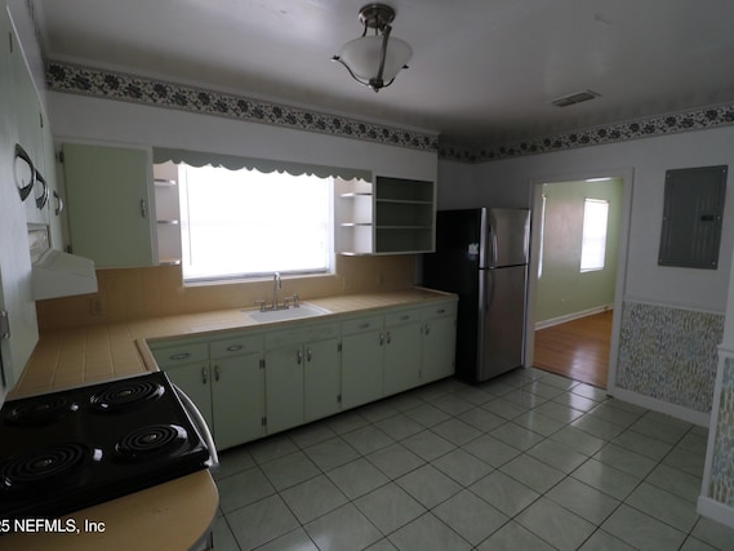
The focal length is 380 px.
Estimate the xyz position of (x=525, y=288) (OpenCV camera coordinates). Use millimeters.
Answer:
(1731, 141, 4117)

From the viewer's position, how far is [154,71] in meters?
2.47

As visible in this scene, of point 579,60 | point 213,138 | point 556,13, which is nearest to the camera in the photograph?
point 556,13

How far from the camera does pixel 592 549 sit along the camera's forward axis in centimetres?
187

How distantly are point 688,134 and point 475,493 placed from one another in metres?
3.18

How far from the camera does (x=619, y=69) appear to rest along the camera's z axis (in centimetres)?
231

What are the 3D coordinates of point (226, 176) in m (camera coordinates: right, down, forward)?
(-1.09, -0.78, 3.01)

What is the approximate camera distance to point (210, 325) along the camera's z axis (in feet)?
8.42

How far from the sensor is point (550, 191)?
216 inches

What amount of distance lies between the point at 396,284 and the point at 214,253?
1890 mm

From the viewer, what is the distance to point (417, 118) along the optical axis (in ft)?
11.3

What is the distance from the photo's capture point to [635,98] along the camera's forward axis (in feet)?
9.30

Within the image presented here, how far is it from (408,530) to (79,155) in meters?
2.79

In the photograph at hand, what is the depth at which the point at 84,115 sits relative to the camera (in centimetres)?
231

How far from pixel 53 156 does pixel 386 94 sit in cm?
210

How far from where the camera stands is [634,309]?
3.37 metres

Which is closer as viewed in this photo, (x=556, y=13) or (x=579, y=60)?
(x=556, y=13)

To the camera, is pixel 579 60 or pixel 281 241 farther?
pixel 281 241

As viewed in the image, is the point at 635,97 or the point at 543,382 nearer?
the point at 635,97

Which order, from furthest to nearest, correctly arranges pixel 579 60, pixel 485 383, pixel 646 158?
pixel 485 383 → pixel 646 158 → pixel 579 60

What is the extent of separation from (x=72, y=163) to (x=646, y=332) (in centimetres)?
444

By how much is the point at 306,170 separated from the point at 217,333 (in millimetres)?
1475

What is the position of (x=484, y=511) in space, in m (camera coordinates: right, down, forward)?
(0.66, 1.32, 2.13)
